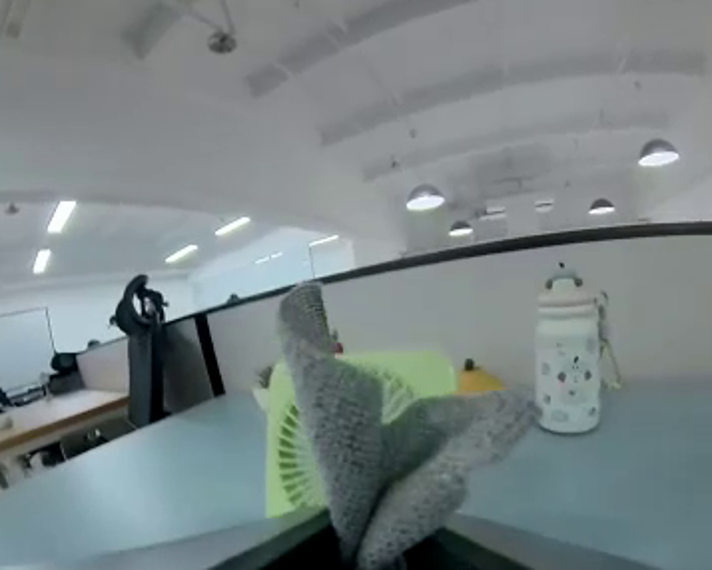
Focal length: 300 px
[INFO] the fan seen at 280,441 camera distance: 7.2 inches.
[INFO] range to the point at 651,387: 12.7 inches.
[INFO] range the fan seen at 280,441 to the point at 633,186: 265.3 inches.
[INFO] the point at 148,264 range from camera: 196.4 inches.
